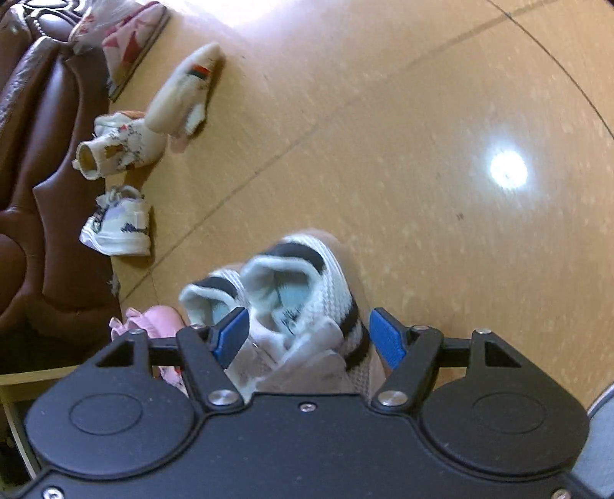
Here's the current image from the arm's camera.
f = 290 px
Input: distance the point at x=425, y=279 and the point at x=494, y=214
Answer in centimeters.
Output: Close to 6.5 cm.
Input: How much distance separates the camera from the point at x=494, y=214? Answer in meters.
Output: Its depth is about 0.156 m.
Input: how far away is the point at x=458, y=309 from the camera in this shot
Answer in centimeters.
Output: 16.7 cm from the camera.
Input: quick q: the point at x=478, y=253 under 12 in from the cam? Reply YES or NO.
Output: YES.
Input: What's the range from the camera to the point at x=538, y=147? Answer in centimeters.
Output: Around 13.7 cm.
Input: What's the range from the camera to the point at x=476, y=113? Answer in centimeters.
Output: The depth is 15.9 cm.
